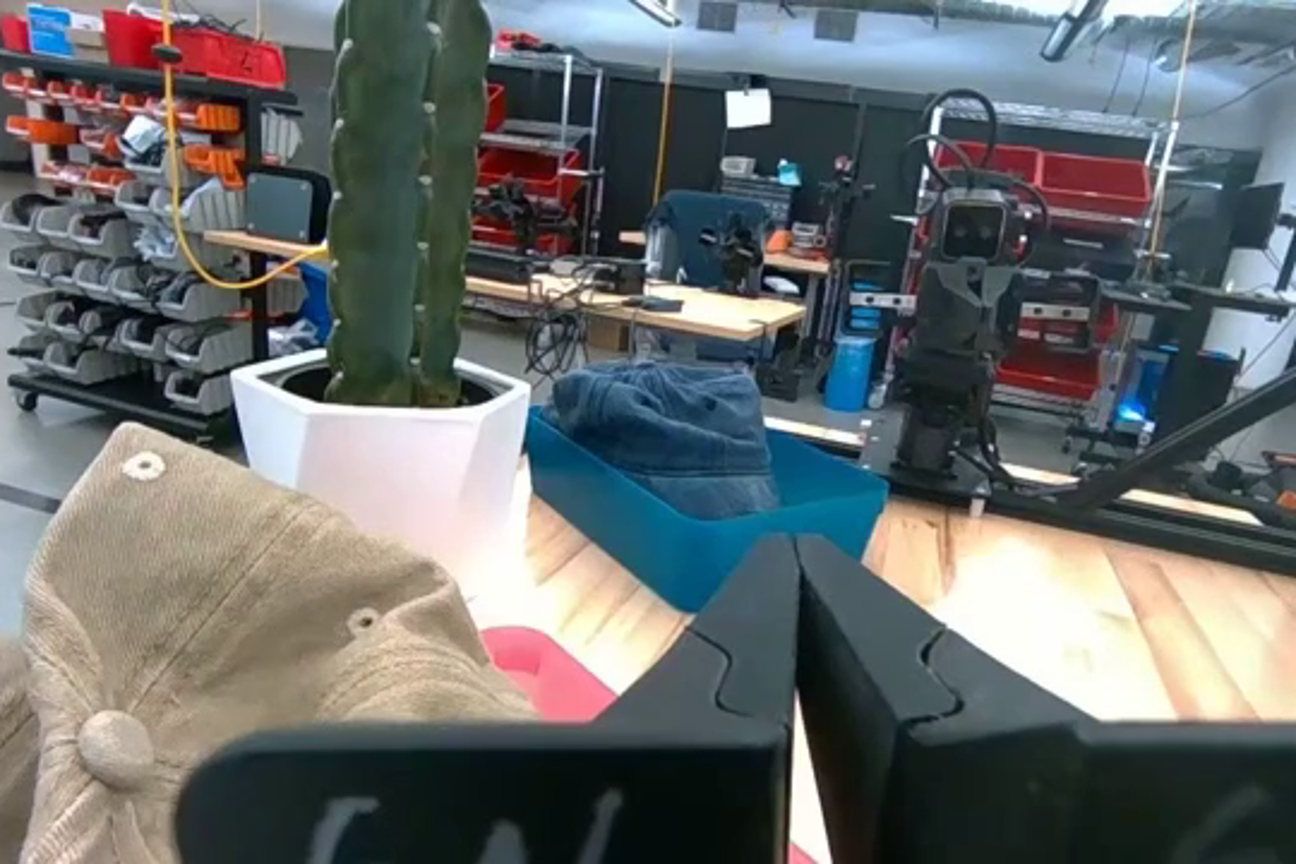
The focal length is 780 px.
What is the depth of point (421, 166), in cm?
34.7
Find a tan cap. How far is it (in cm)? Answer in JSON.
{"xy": [214, 610], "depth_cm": 18.4}
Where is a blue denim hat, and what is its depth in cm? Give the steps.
Location: (666, 421)
Edges: (572, 440), (766, 440)
Span in pixels = 766 - 572 = 194 px
True span ≈ 14.7 cm
Depth = focal length * true span / span in pixels = 780 * 14.7 / 194 = 59.1 cm
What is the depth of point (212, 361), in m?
2.79
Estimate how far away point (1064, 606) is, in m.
0.57
